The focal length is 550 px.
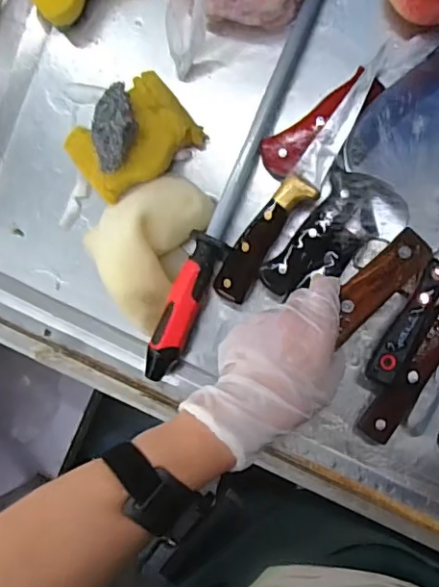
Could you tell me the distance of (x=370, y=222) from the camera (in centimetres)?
49.1

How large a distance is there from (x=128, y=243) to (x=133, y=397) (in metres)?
0.14

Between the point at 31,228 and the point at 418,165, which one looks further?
the point at 31,228

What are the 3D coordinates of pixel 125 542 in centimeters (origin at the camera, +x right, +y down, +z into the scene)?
(-5.6, 15.3, 32.6)

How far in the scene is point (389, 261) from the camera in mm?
429

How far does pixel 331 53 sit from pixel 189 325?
275mm

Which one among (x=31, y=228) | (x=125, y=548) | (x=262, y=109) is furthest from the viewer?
(x=31, y=228)

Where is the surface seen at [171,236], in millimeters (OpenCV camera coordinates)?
(-38, -45, 521)

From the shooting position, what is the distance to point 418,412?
489 mm

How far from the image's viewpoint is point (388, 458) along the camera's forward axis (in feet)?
1.60

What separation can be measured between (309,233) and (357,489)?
241 millimetres

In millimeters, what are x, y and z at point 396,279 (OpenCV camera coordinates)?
(142, -9, 426)

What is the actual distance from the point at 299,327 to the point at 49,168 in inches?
11.91

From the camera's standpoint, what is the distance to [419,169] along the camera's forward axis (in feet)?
1.52

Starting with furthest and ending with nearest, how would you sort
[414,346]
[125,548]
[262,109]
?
1. [262,109]
2. [414,346]
3. [125,548]

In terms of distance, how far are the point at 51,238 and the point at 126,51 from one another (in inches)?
7.21

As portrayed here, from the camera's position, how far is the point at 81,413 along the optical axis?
1317 mm

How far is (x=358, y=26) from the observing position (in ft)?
1.71

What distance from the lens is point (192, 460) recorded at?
345mm

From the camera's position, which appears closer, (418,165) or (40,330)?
(418,165)

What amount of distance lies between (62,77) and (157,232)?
0.560ft

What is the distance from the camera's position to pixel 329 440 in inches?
19.60

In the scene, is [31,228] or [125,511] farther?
[31,228]
